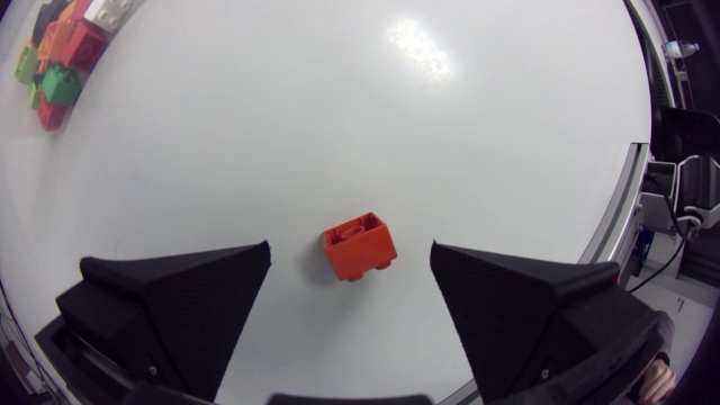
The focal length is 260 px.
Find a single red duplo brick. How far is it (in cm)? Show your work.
Position in the image: (360, 248)
Opposite edges: (328, 260), (389, 234)
Size in pixels = √((389 − 328)² + (260 − 234)²) = 66 px
Physical size ≈ 3.2 cm
Depth = focal length × physical size / size in pixels = 260 × 3.2 / 66 = 12.6 cm
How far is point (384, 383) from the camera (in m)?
0.166
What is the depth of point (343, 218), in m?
0.148
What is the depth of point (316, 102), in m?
0.139
